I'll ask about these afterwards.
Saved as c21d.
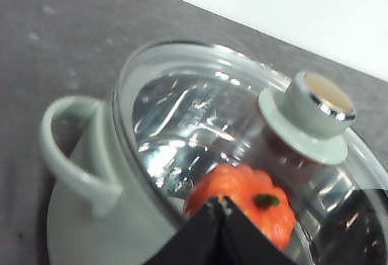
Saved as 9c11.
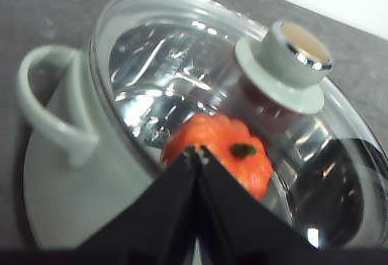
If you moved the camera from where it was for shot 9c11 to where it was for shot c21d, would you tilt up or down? up
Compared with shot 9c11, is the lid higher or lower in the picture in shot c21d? lower
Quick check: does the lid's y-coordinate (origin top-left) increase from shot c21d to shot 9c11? no
